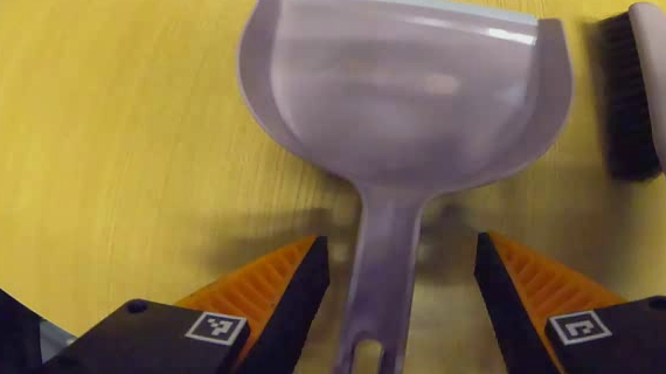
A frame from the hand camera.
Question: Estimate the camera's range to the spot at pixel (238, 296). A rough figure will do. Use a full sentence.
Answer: In this image, the depth of the spot at pixel (238, 296) is roughly 4 inches.

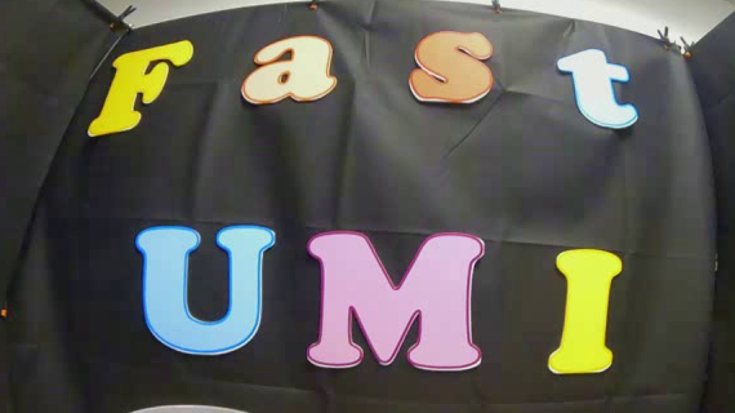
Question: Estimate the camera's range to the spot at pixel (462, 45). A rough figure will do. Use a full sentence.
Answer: In this image, the depth of the spot at pixel (462, 45) is roughly 39 inches.

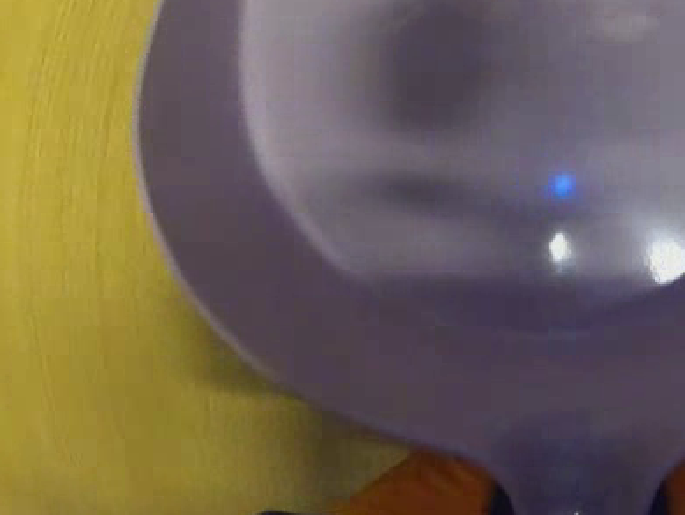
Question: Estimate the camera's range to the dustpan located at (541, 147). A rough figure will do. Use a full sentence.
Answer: In this image, the depth of the dustpan located at (541, 147) is roughly 6 inches.

